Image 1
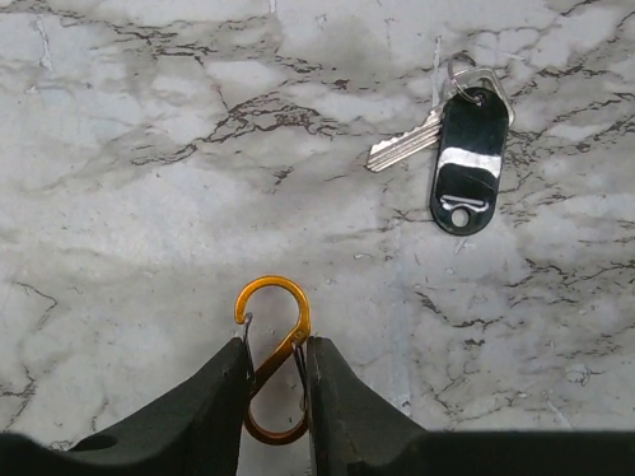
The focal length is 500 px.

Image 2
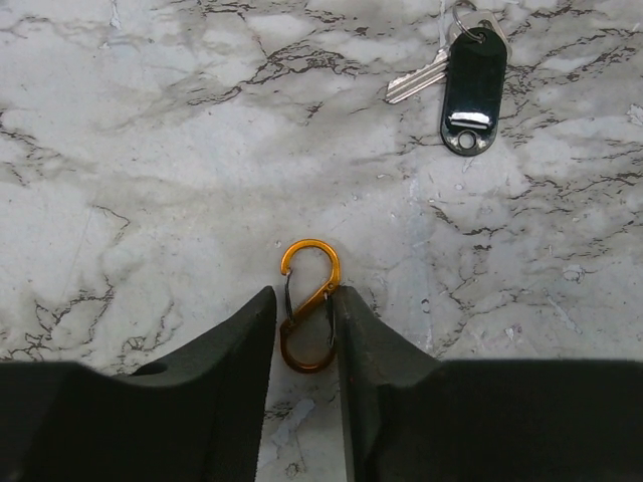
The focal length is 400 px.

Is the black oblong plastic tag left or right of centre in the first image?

right

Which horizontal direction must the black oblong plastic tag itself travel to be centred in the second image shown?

left

